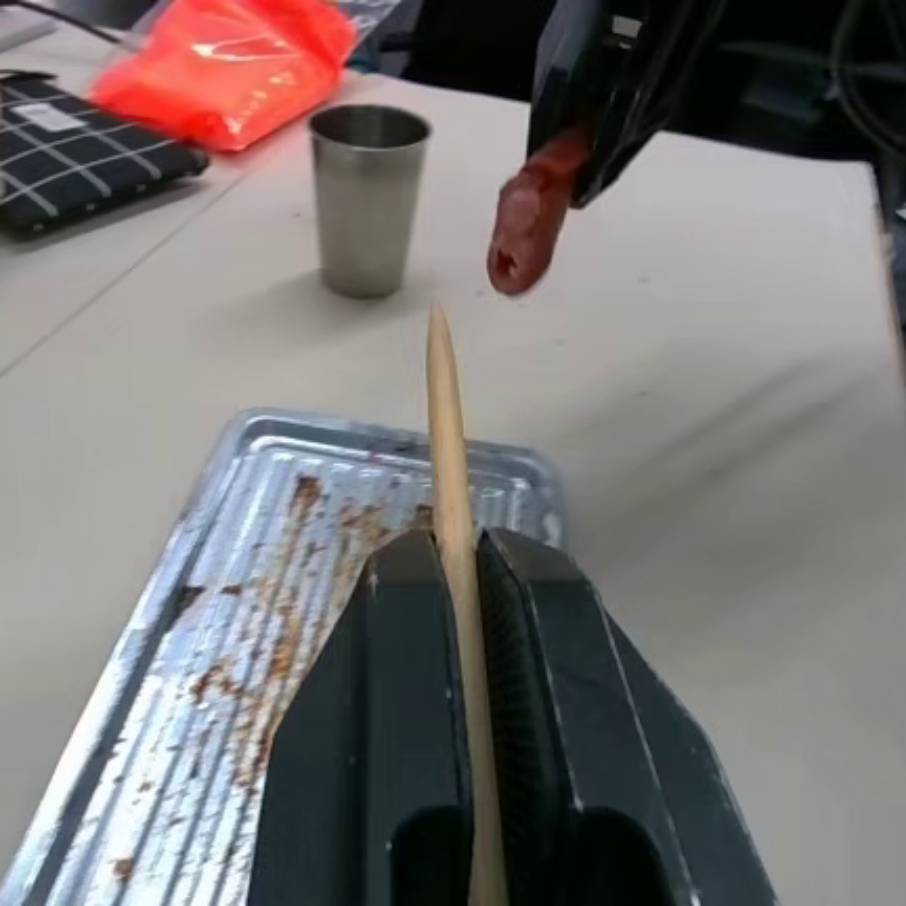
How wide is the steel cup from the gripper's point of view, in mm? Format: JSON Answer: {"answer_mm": 52}
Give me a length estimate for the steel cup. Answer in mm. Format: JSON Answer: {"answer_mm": 100}
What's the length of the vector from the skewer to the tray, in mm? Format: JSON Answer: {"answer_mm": 164}
